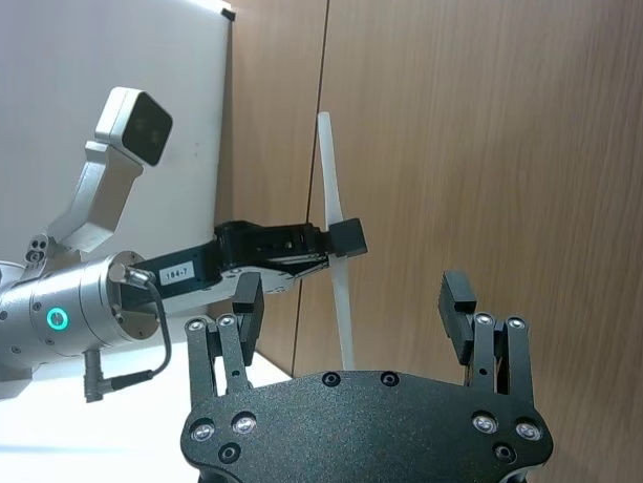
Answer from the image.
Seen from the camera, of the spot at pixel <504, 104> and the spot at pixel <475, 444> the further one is the spot at pixel <504, 104>.
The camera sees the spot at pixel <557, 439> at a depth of 34.8 cm.
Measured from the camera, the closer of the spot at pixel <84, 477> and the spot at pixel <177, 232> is the spot at pixel <84, 477>.
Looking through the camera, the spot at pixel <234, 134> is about 85.7 cm away.
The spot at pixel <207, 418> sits 11.7 cm from the camera.
